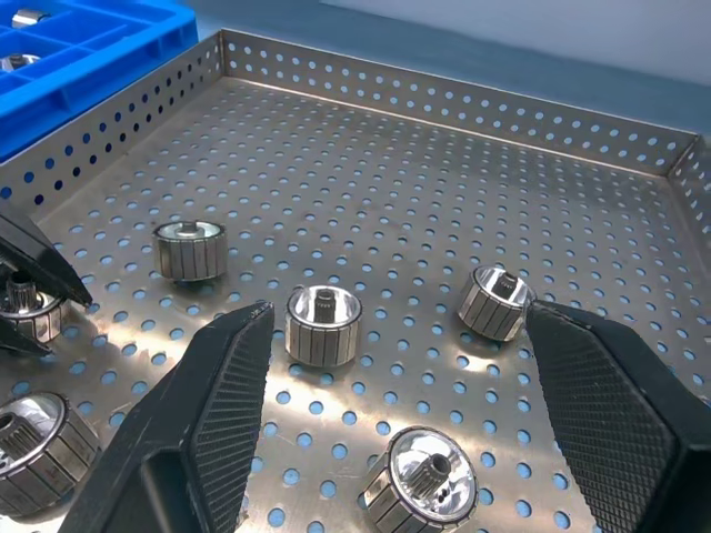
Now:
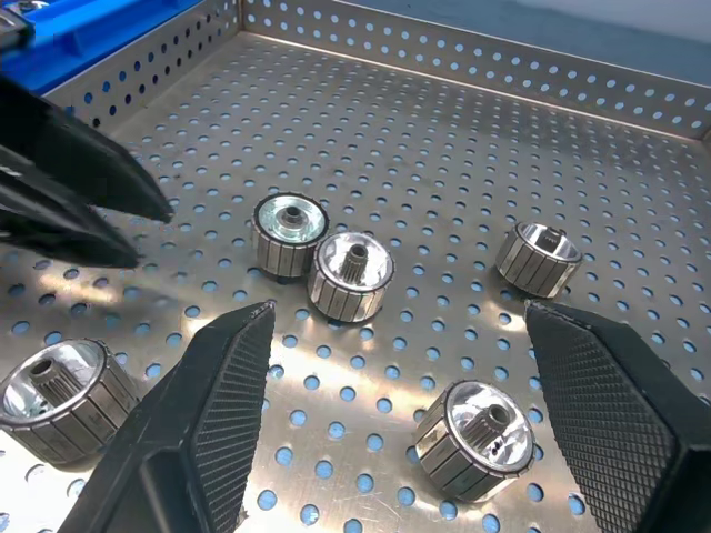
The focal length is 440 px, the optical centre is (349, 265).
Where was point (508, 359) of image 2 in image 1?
[463, 402]
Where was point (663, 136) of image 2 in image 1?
[629, 172]
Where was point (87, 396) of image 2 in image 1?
[44, 451]
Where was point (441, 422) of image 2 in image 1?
[384, 472]
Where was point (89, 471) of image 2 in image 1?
[45, 523]
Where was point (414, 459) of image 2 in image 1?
[364, 506]
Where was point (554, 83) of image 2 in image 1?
[523, 124]
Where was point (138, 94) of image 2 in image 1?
[118, 143]
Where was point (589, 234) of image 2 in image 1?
[551, 274]
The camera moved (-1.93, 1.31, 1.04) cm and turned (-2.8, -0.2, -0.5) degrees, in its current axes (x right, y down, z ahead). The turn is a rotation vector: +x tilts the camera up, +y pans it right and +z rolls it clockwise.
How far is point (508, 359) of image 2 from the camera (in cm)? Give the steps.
In image 1: (463, 402)
Lens distortion: small
Corrected for the turn = (463, 402) rotated by (2.8, 0.2, 0.5) degrees = (462, 380)
Parallax in x = 462 - 508 = -46 px
Pixels from centre = 462 - 349 = 113 px
Depth = (focal length * move right - pixels from centre * move ahead) / parallax = (440 * (-1.93) - 113 * 1.04) / (-46) = (-849.2 - 117.52) / (-46) = -966.72 / (-46) = 21.0 cm
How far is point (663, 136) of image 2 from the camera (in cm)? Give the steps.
In image 1: (629, 172)
Lens distortion: small
Corrected for the turn = (629, 172) rotated by (2.8, 0.2, 0.5) degrees = (635, 152)
Parallax in x = 635 - 663 = -28 px
Pixels from centre = 635 - 349 = 286 px
Depth = (focal length * move right - pixels from centre * move ahead) / parallax = (440 * (-1.93) - 286 * 1.04) / (-28) = (-849.2 - 297.44) / (-28) = -1146.64 / (-28) = 41.0 cm
